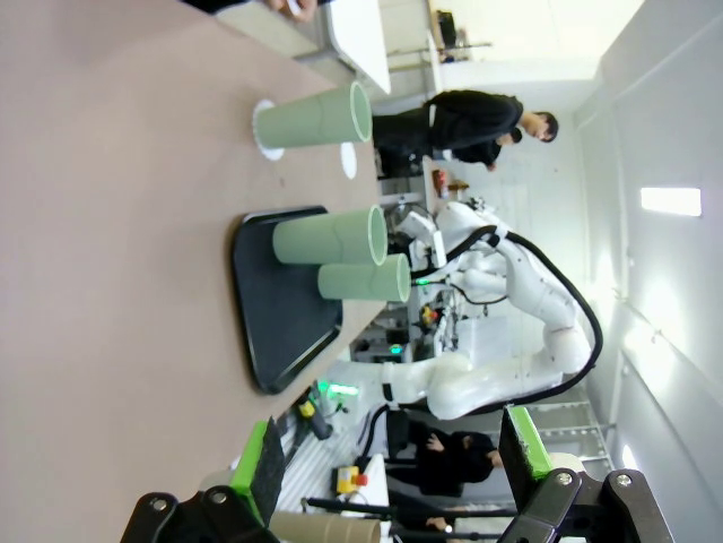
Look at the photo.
How far does the camera sit from the spot at pixel (107,248)?
A: 3.8 feet B: 2.0 feet C: 1.1 feet D: 0.6 feet
-> C
How far does the camera sit from the spot at pixel (641,26)?
A: 13.0 feet B: 8.0 feet
-> B
How far does the camera sit from the spot at pixel (660,284)?
A: 9.8 feet B: 5.0 feet C: 19.3 feet
-> A
How far does the camera sit from the spot at pixel (472,173)?
A: 16.9 feet B: 8.2 feet
-> A
How far does the camera sit from the spot at pixel (393,158)?
A: 10.4 feet B: 14.7 feet
-> A
How far does the camera sit from the spot at pixel (662,114)?
A: 2.4 feet B: 3.6 feet C: 8.3 feet D: 5.5 feet
-> C
